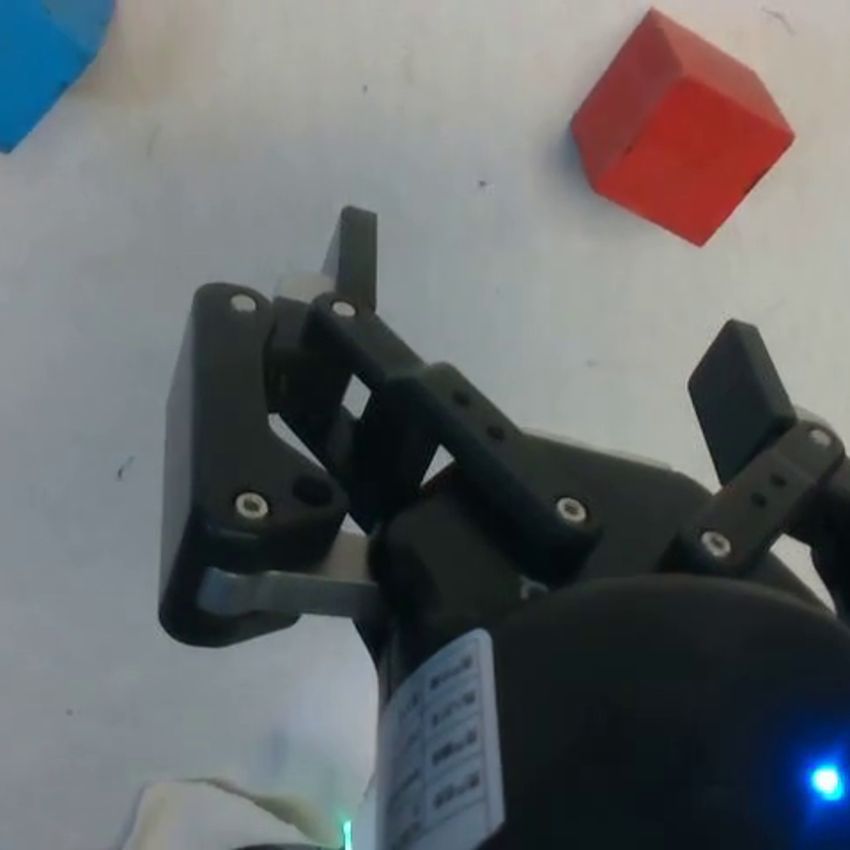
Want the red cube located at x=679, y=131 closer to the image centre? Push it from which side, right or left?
right
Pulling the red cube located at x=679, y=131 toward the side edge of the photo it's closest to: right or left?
right
